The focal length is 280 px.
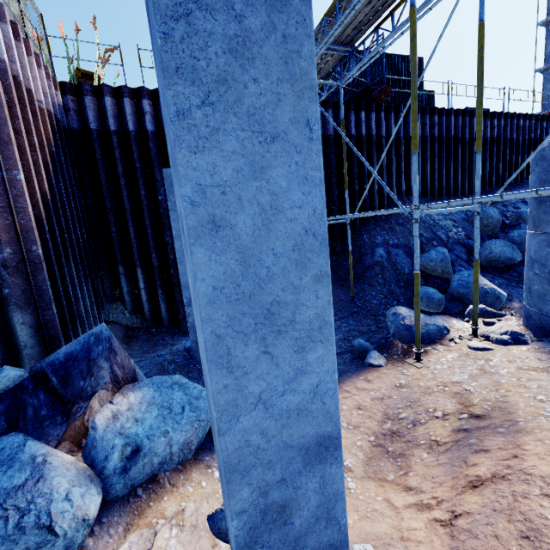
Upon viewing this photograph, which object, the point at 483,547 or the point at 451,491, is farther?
the point at 451,491

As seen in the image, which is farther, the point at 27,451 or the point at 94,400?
the point at 94,400

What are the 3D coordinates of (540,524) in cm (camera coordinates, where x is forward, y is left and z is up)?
(176, -170, -160)

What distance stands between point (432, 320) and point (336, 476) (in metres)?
5.59

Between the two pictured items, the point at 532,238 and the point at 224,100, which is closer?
the point at 224,100

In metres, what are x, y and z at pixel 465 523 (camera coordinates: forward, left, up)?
(2.06, -1.43, -1.87)

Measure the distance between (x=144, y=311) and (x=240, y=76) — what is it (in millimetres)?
9233

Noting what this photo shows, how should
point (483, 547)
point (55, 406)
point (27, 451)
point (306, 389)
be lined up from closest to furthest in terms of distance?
point (306, 389)
point (483, 547)
point (27, 451)
point (55, 406)

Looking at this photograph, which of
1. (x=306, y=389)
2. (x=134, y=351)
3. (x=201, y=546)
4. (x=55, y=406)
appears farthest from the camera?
(x=134, y=351)

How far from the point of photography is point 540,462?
2.09 metres

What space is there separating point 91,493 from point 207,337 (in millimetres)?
2882

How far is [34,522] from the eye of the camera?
2299 mm

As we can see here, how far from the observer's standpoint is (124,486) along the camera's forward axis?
303cm

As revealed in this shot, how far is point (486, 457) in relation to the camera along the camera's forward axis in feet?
8.05

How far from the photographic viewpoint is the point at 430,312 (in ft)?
25.2

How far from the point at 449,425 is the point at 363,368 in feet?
7.30

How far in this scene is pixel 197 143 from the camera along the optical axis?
1.01 metres

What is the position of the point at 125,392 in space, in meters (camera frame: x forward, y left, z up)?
(3.68, 2.00, -1.57)

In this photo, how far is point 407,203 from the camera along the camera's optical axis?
39.4 feet

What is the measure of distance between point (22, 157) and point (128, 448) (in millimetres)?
5391

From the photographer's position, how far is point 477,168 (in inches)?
196

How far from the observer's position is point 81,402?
11.6ft

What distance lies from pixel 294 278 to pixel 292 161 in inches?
19.4
